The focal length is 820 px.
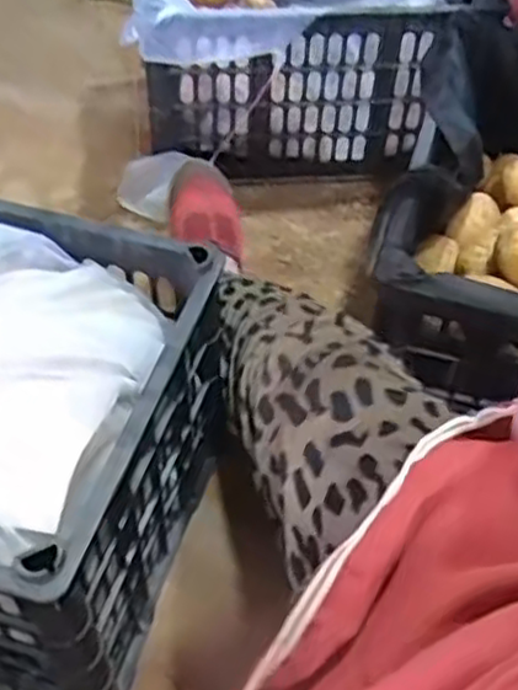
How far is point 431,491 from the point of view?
1.518 feet

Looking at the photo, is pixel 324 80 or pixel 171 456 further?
pixel 324 80

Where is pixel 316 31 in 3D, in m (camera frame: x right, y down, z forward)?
(0.073, -0.394, 1.011)

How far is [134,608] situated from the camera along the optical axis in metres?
0.759

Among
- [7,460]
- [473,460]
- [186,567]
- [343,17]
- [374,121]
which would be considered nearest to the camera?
[473,460]

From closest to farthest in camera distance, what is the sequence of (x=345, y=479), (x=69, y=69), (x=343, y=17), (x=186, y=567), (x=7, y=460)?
(x=345, y=479)
(x=7, y=460)
(x=186, y=567)
(x=343, y=17)
(x=69, y=69)

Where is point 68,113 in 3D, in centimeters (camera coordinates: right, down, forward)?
(-31.0, -37.6, 133.0)

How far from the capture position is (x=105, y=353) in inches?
25.85

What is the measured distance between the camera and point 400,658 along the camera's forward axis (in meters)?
0.433

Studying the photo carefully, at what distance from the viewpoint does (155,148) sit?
45.58 inches

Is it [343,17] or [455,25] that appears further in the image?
[343,17]

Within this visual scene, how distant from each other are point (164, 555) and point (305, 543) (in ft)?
0.995

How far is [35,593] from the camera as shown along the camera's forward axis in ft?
1.726

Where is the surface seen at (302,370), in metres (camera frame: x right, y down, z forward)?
(0.033, 0.019, 0.623)

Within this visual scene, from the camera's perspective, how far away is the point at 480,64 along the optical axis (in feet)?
3.102

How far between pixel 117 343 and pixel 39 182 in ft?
1.882

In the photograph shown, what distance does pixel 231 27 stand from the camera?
100.1 cm

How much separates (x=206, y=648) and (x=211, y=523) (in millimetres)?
124

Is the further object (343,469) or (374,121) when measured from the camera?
(374,121)

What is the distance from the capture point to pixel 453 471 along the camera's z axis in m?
0.465

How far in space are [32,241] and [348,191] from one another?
1.809 feet

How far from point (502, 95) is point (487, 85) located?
0.079 feet

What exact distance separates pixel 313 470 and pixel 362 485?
1.93 inches
